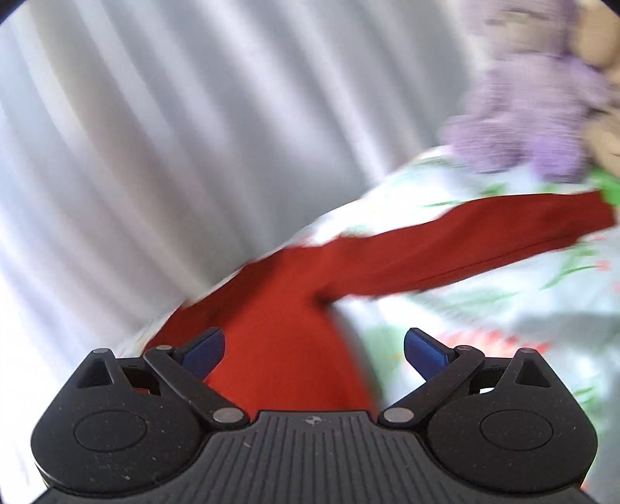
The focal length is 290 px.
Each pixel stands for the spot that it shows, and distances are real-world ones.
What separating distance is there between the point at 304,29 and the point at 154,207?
49.0cm

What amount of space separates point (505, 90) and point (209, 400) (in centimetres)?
53.9

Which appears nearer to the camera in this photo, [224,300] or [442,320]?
[442,320]

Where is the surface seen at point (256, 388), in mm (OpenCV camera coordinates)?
(-74, 160, 346)

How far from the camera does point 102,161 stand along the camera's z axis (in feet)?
1.49

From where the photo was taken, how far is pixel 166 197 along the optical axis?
0.56 m

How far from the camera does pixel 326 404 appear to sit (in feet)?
0.92

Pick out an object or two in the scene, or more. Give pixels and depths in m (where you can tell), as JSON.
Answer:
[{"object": "curtain", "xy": [155, 136], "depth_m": 0.486}, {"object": "purple plush toy", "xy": [543, 128]}]

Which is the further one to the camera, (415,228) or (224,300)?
(224,300)

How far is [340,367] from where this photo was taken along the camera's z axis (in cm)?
30.6

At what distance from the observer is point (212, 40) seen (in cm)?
40.7

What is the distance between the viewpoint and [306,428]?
0.05 meters

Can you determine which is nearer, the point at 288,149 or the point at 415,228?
the point at 415,228

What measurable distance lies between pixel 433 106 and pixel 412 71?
9.9 cm

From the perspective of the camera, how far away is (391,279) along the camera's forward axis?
350 millimetres

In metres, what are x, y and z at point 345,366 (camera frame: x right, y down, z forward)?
(0.035, 0.111, 0.303)

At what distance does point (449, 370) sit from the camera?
0.246ft

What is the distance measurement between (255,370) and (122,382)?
0.33 meters
